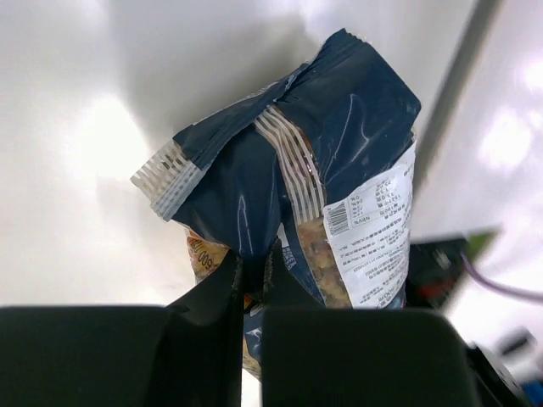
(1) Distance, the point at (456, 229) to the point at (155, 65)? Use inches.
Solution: 11.2 inches
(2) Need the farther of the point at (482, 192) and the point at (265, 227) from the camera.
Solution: the point at (482, 192)
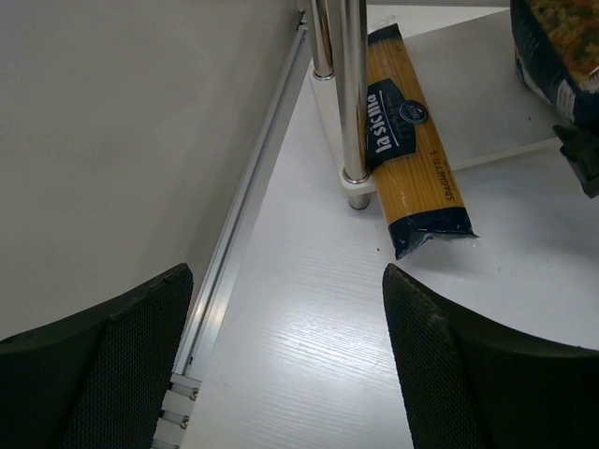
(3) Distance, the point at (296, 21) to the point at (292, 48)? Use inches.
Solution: 2.5 inches
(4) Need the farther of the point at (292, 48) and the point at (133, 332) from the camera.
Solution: the point at (292, 48)
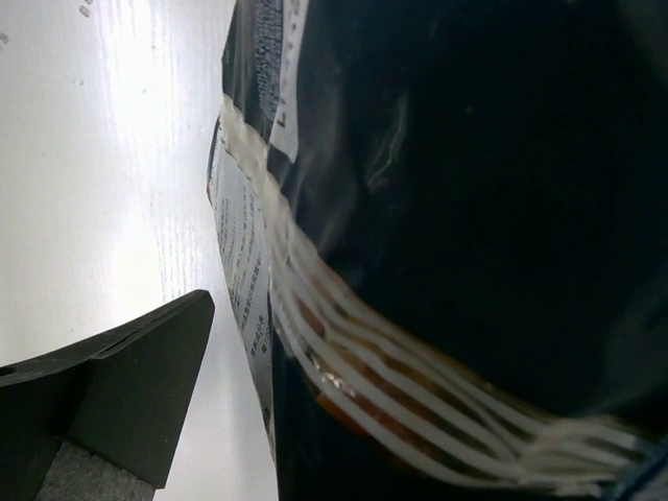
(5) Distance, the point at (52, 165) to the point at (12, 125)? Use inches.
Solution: 0.9 inches
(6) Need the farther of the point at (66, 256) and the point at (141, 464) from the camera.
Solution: the point at (66, 256)
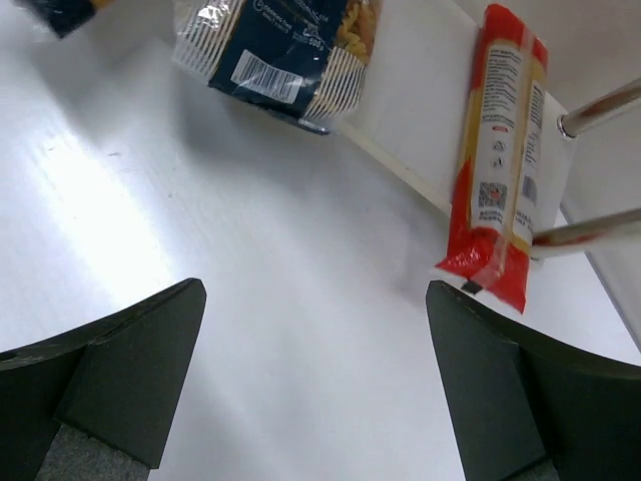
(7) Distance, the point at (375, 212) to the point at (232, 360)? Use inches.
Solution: 7.3 inches
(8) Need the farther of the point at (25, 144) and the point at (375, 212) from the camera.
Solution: the point at (375, 212)
